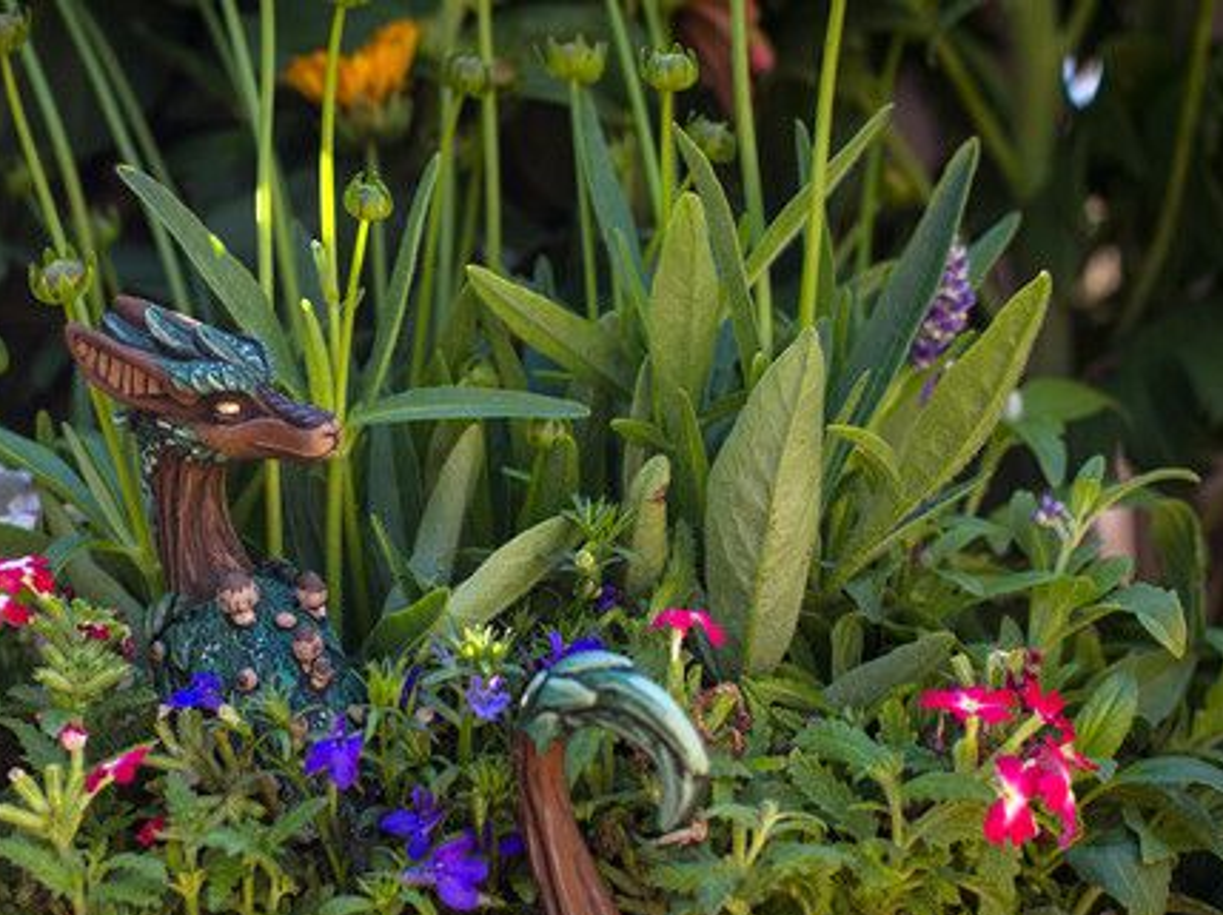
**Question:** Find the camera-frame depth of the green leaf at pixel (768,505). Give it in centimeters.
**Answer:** Measured from the camera, the green leaf at pixel (768,505) is 82.0 cm away.

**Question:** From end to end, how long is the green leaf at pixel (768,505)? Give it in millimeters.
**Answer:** Along its longest axis, the green leaf at pixel (768,505) measures 78 mm.

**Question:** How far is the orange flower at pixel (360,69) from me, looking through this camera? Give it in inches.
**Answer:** Along the camera's viewing axis, the orange flower at pixel (360,69) is 38.8 in out.

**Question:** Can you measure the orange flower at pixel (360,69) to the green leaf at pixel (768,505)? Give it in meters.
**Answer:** From the orange flower at pixel (360,69) to the green leaf at pixel (768,505) it is 0.228 m.

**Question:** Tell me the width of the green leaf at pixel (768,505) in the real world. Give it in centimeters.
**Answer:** To grasp the green leaf at pixel (768,505), the gripper must open about 2.6 cm.

